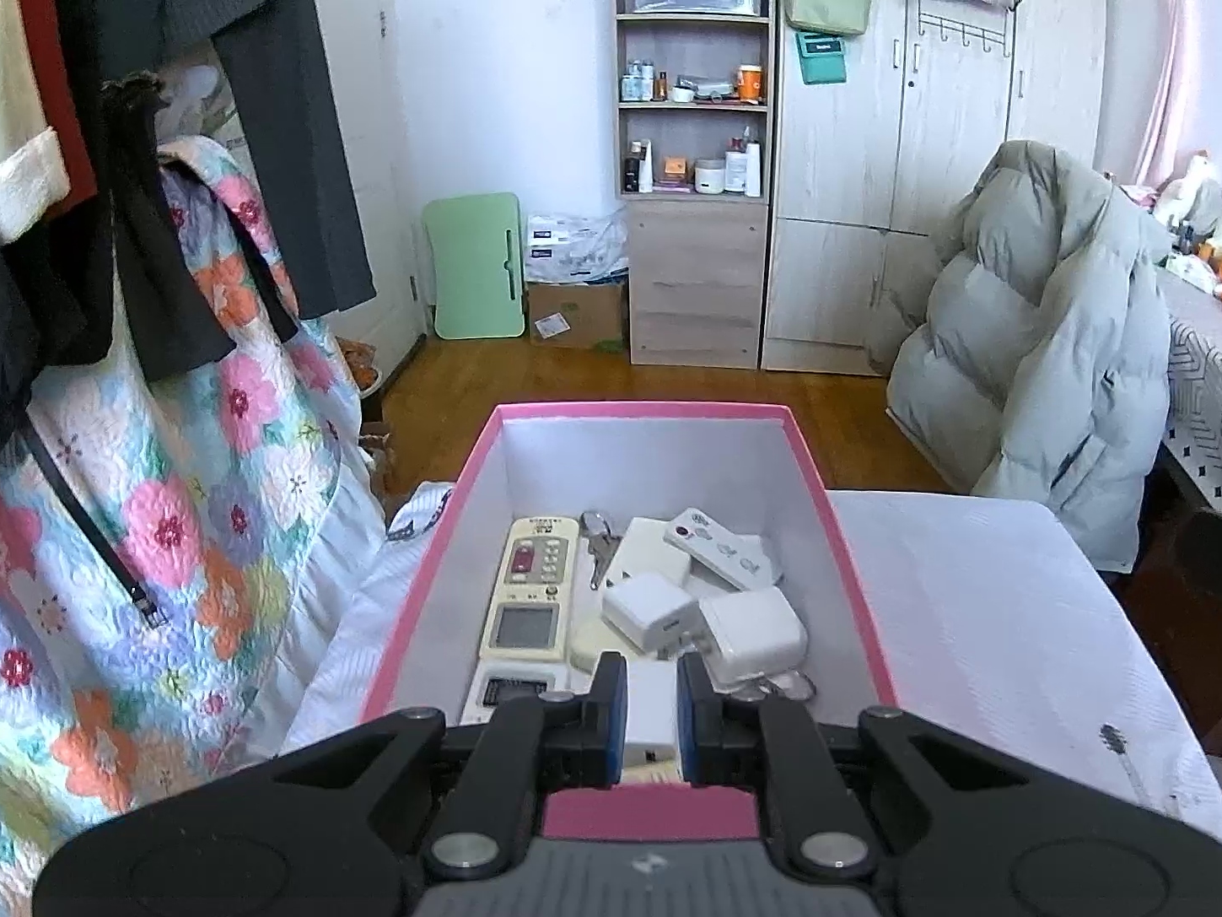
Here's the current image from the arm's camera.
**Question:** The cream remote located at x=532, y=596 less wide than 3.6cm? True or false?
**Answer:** False

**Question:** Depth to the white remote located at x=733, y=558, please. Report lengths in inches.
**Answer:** Roughly 17.0in.

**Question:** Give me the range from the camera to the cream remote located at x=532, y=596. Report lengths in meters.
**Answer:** 0.399m, roughly.

